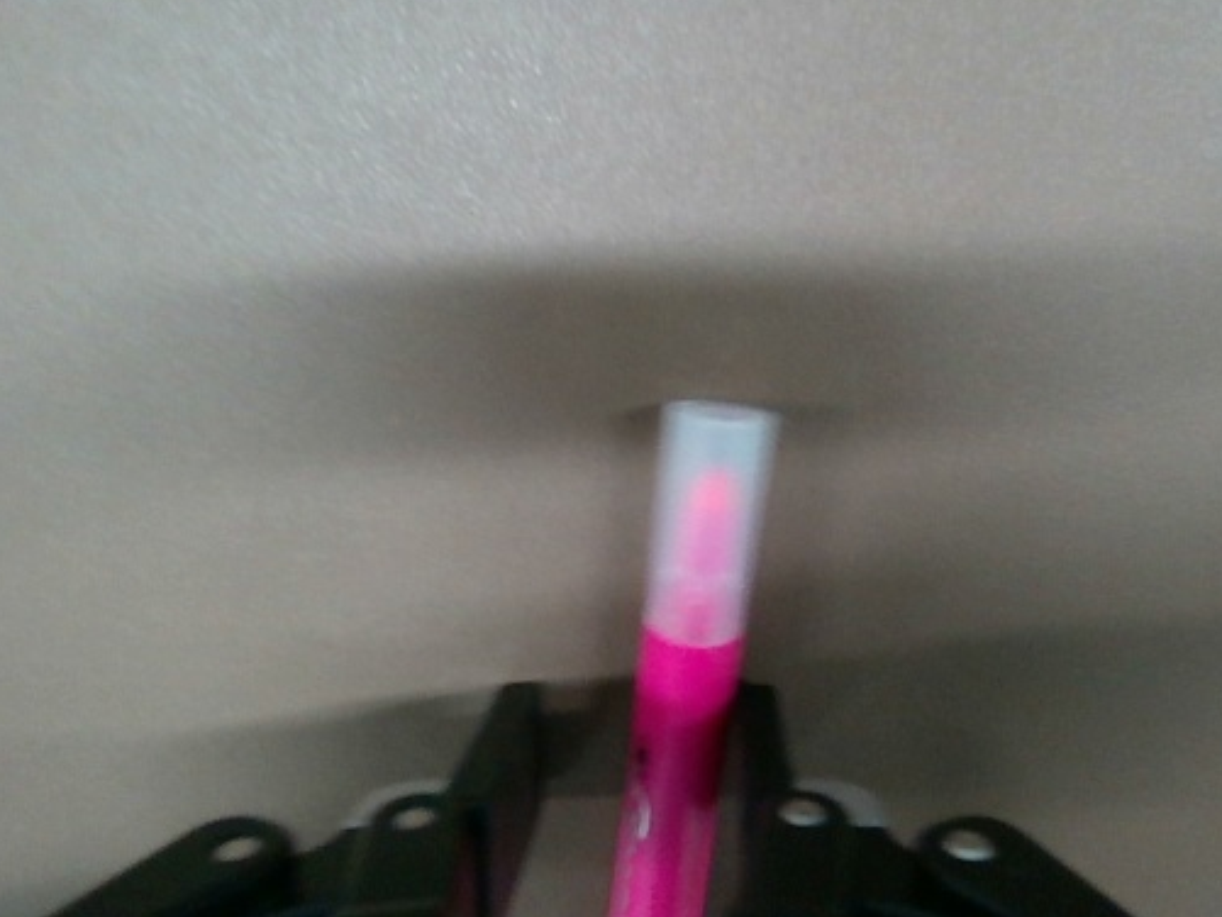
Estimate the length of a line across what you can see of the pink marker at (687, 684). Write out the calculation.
Real span ~ 1.5 cm
Edges: (634, 678), (734, 690)
Span in pixels = sqrt((734 - 634)**2 + (690 - 678)**2) = 101 px
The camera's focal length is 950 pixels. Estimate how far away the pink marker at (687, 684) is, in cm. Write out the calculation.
Depth = focal length * real span / span in pixels = 950 * 1.5 / 101 = 14.1 cm
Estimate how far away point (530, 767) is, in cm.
15.1
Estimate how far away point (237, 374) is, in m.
0.142
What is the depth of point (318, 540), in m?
0.148
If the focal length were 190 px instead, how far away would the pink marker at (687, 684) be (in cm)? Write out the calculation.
Depth = focal length * real span / span in pixels = 190 * 1.5 / 101 = 2.8 cm
